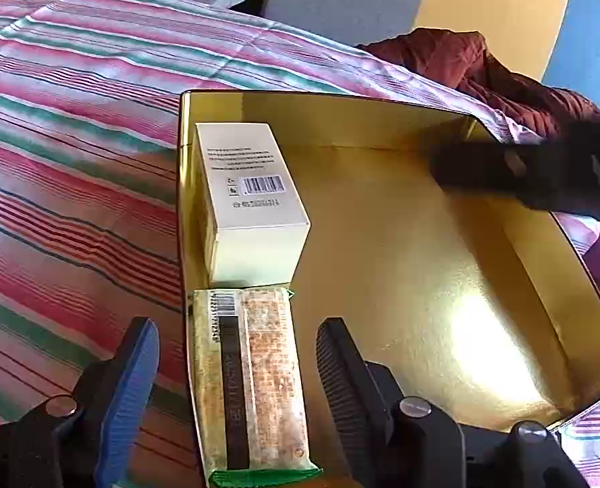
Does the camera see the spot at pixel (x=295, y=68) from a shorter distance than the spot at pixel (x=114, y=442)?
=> no
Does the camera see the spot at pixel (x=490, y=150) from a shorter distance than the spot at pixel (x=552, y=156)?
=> no
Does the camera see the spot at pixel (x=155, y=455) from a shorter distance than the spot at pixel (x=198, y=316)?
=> yes
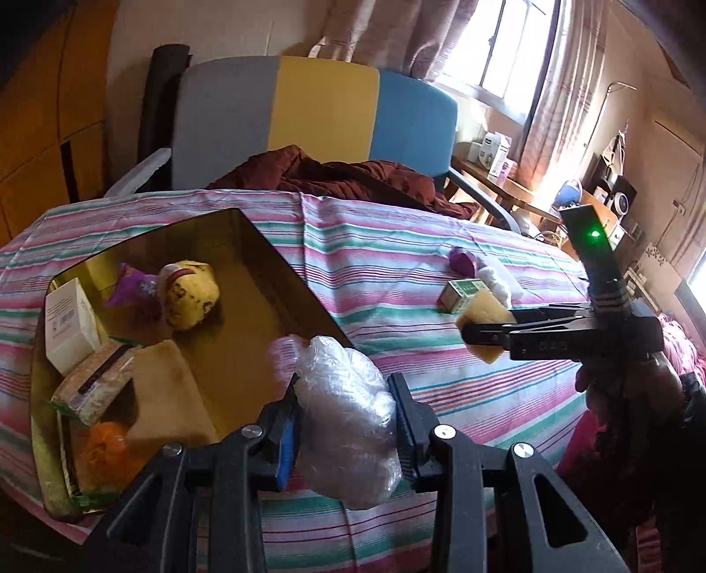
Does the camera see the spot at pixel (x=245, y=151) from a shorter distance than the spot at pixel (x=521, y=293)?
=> no
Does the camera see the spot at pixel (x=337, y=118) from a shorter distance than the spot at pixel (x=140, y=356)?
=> no
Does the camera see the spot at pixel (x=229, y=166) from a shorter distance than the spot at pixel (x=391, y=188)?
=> no
